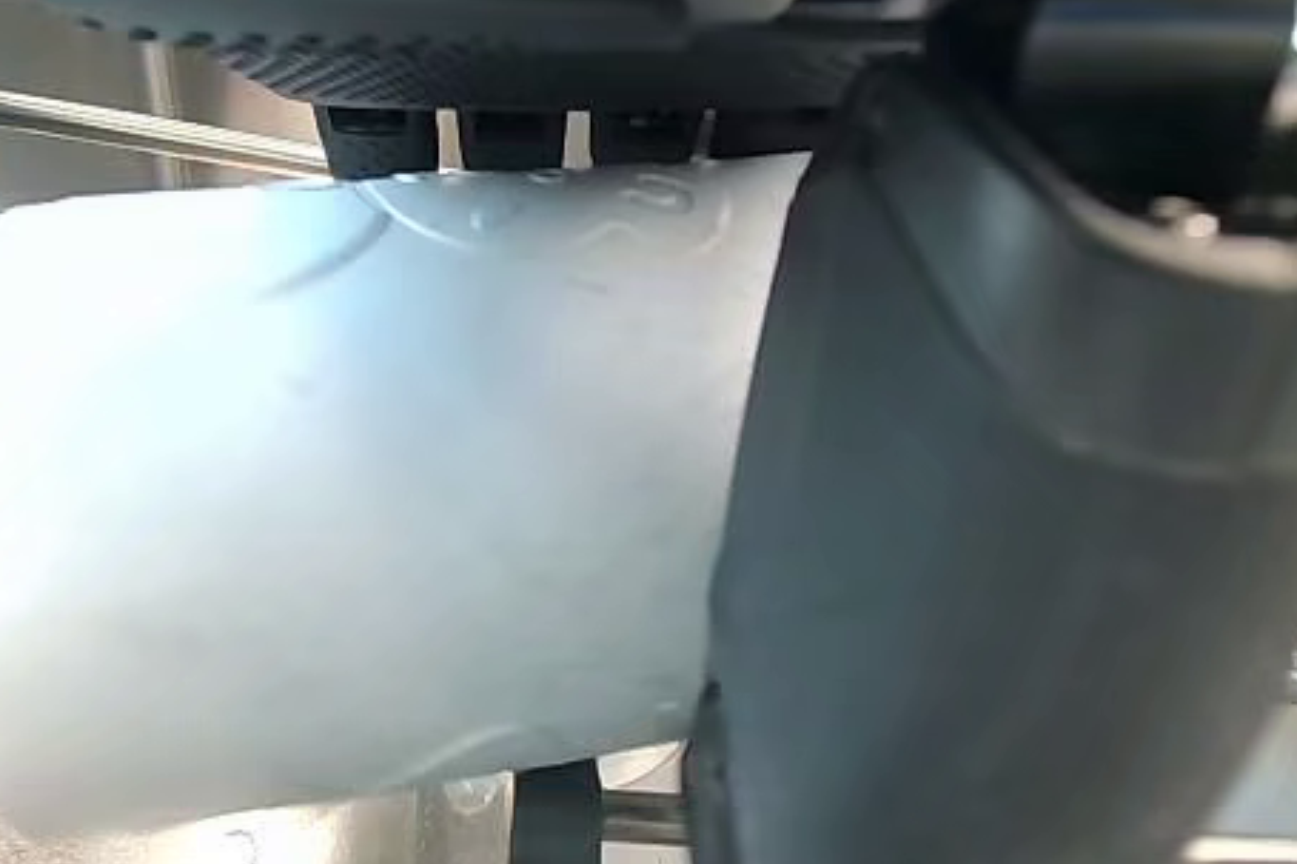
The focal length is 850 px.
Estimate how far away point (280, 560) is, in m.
0.07
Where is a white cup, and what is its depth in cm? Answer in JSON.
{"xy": [320, 508], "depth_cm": 7.4}
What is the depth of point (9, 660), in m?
0.07
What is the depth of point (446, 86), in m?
0.08
